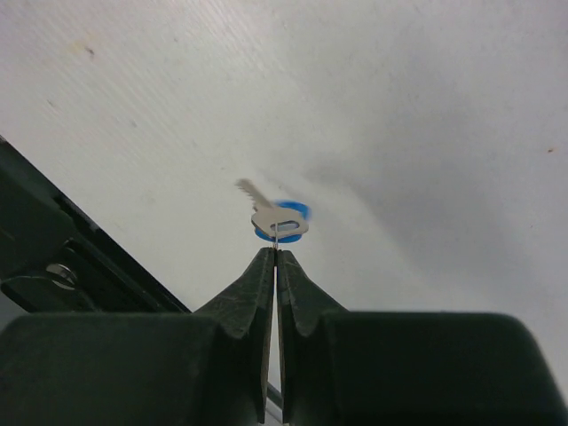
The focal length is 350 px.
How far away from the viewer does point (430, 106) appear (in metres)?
0.183

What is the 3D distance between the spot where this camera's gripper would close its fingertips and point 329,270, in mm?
114

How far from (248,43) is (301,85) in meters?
0.035

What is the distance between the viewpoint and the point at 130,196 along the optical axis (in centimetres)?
25.6

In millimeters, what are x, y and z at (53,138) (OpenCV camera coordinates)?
(-160, -52, 243)

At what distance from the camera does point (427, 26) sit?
6.49 inches

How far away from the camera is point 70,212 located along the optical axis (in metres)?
0.280

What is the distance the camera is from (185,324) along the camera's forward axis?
33 mm

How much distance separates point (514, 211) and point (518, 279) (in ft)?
0.174

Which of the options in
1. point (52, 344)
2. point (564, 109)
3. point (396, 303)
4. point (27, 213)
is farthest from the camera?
point (27, 213)

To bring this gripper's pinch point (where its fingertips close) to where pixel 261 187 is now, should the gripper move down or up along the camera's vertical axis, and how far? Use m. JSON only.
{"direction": "up", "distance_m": 0.035}

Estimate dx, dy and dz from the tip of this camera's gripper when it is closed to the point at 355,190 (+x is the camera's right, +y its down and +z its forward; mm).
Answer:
(48, -32, 68)

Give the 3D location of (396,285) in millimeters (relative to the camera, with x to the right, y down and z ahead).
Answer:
(82, 53, 250)

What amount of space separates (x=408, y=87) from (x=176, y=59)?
0.421 ft

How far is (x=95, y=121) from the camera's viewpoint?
0.750 feet

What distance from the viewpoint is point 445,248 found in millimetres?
226

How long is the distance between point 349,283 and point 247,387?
0.687 feet

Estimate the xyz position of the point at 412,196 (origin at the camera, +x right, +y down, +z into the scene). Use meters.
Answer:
(0.079, -0.009, 0.212)

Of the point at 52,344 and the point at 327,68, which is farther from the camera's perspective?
the point at 327,68

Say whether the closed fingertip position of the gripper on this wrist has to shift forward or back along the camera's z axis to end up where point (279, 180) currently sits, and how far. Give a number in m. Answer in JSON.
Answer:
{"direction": "forward", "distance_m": 0.075}

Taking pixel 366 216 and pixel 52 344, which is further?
pixel 366 216

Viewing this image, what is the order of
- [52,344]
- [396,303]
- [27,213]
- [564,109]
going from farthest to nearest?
[27,213] → [396,303] → [564,109] → [52,344]

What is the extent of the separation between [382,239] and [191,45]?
0.165 metres

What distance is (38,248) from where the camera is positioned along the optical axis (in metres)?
0.306

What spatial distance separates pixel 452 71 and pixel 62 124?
0.796 ft

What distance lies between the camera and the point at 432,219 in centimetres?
21.7

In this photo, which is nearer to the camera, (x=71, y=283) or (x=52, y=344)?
(x=52, y=344)
